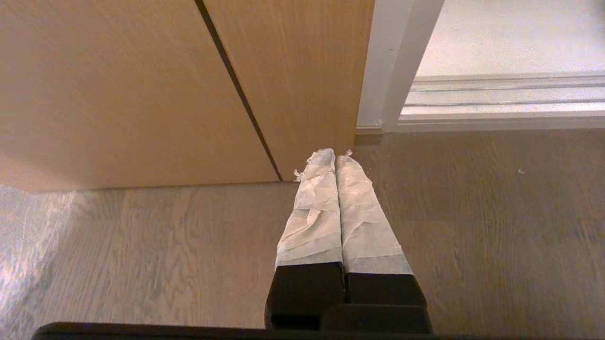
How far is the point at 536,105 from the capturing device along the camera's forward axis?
69.0 cm

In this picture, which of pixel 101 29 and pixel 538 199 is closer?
pixel 101 29

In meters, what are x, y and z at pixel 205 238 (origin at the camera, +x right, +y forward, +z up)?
(-0.227, 0.718, -0.149)

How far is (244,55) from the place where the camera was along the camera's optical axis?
33.3cm

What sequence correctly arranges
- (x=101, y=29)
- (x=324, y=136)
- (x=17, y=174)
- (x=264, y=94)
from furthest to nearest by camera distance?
(x=17, y=174) > (x=324, y=136) > (x=264, y=94) > (x=101, y=29)

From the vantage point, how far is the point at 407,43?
48.0 centimetres

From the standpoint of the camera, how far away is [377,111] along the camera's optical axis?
664 mm

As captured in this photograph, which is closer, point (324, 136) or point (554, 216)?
point (324, 136)

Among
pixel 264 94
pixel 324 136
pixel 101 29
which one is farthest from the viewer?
pixel 324 136

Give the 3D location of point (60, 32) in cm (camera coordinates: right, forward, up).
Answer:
(-23.6, 29.8, 13.8)

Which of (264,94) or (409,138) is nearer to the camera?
(264,94)

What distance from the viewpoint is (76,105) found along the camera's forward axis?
0.416m

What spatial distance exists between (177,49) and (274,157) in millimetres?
299

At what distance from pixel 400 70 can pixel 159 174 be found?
0.537 meters

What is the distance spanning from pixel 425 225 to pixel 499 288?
18.8 centimetres

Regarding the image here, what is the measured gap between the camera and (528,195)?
0.688 metres

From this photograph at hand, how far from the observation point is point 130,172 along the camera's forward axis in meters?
0.661

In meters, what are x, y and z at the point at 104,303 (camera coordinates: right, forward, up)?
(-0.447, 0.688, -0.292)

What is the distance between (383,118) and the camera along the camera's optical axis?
699 mm

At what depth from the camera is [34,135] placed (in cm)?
49.4

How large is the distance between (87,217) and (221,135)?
0.507 meters

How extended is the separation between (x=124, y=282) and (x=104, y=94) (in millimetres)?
490

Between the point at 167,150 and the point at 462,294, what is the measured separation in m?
0.651
